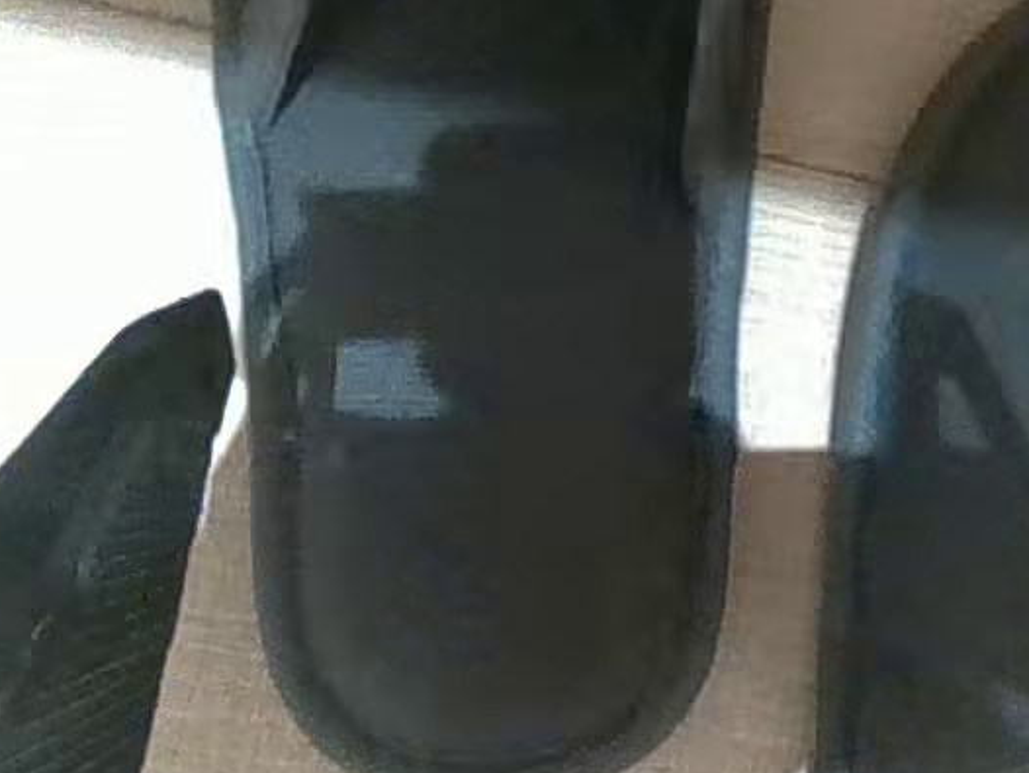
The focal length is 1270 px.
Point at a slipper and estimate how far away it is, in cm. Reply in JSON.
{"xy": [542, 341], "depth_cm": 22.4}
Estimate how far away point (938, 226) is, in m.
0.242
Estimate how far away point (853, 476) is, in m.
0.240
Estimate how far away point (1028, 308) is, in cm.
24.1
